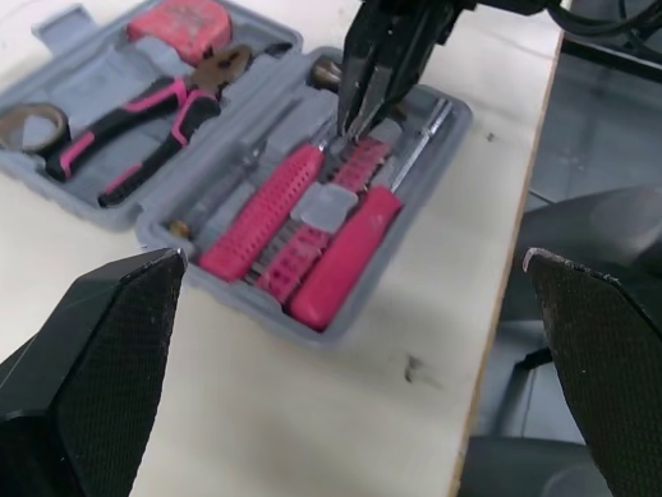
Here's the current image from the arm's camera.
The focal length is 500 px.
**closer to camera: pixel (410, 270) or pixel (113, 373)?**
pixel (113, 373)

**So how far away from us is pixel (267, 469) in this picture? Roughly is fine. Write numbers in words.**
twenty-one centimetres

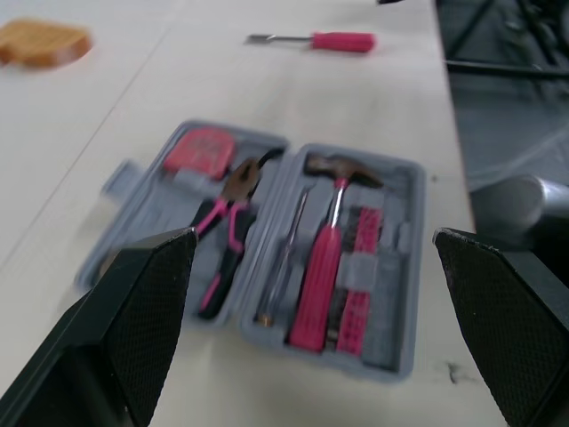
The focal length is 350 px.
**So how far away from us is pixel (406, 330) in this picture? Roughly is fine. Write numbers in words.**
twenty-four centimetres

